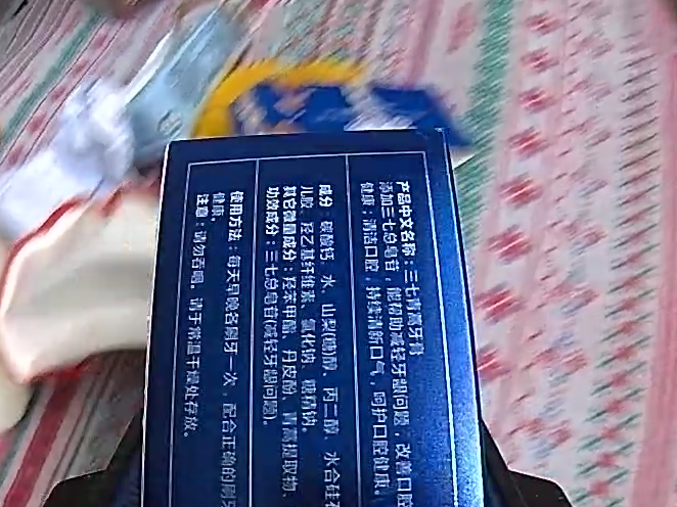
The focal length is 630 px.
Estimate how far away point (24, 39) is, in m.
0.482
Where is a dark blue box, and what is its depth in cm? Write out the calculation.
Pixel: (312, 421)
Opposite edges: (144, 433), (478, 430)
Size in pixels = √((478 - 144)² + (433 - 430)²) = 334 px
Physical size ≈ 5.4 cm
Distance = focal length · physical size / size in pixels = 630 · 5.4 / 334 = 10.2 cm
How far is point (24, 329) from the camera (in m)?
0.215
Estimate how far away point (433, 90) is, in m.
0.320
